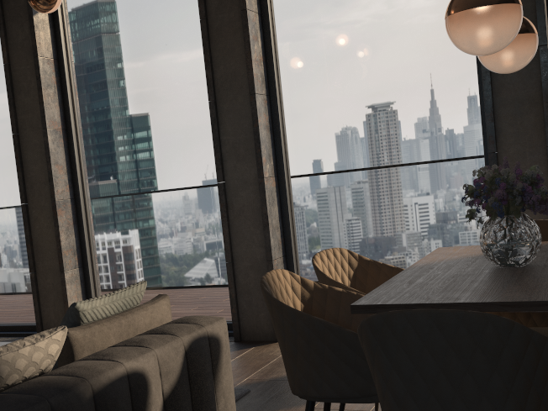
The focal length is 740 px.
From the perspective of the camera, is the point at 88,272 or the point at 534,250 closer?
the point at 534,250

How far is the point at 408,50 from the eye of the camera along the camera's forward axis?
5.21m

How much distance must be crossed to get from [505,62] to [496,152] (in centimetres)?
175

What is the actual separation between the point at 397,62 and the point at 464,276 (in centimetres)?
282

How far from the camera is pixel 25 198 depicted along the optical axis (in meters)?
6.24

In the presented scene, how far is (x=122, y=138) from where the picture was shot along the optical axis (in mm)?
6155

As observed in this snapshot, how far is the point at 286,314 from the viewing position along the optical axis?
2599mm

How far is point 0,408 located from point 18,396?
107 millimetres

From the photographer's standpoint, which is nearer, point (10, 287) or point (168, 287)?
point (168, 287)

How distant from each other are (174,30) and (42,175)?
1.65 meters

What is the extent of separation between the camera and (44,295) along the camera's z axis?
6.27 m

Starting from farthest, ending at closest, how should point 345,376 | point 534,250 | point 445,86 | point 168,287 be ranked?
1. point 168,287
2. point 445,86
3. point 534,250
4. point 345,376

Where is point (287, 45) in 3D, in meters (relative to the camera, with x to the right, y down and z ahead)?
(0.09, -1.17, 5.54)

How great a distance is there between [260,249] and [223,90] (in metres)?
1.20

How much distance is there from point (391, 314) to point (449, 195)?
345cm

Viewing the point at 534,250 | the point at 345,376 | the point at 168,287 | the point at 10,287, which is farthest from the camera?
the point at 10,287

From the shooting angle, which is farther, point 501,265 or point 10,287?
point 10,287

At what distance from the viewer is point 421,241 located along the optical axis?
17.3ft

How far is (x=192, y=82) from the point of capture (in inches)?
231

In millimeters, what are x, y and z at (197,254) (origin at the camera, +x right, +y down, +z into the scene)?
(-615, 394, 5955)

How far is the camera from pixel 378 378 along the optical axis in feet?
6.39

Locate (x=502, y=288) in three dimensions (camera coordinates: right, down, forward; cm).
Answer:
(71, 26, 238)

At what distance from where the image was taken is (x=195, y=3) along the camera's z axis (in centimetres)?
580
